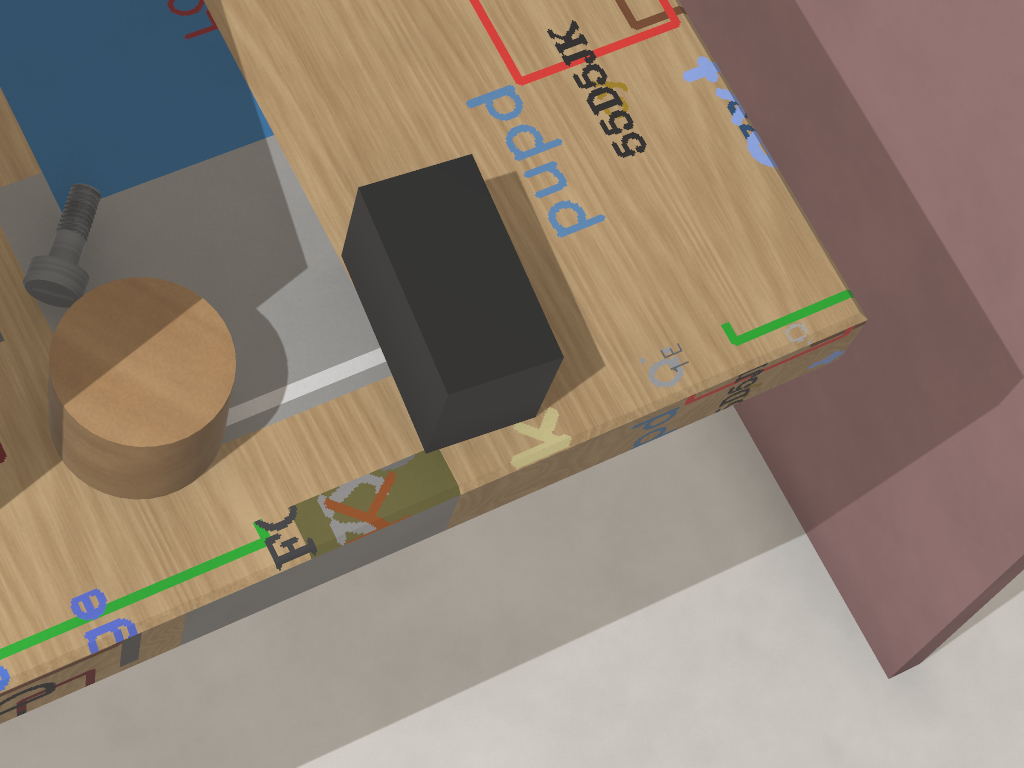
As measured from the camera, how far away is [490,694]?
49.95 inches

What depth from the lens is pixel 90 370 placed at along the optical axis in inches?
22.54

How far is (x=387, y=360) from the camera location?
623mm

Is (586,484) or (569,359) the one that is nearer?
(569,359)

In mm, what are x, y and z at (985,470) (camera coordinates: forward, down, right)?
(1132, 39, 215)

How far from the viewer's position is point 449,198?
1.976ft

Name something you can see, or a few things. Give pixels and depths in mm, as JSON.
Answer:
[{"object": "bolt", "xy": [65, 252], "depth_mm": 608}]

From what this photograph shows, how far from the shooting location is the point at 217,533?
0.60 metres

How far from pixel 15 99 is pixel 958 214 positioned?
539mm

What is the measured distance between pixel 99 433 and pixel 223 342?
37mm

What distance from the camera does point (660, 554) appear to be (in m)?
1.31

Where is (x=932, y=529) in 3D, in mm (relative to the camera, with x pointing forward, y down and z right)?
(1201, 70, 203)

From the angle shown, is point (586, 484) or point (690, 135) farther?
point (586, 484)

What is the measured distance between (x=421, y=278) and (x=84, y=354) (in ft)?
0.27

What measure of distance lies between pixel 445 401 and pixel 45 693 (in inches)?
4.68

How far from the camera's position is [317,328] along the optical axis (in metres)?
0.62

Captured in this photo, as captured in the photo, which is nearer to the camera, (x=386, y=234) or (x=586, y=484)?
(x=386, y=234)

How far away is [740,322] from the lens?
646mm
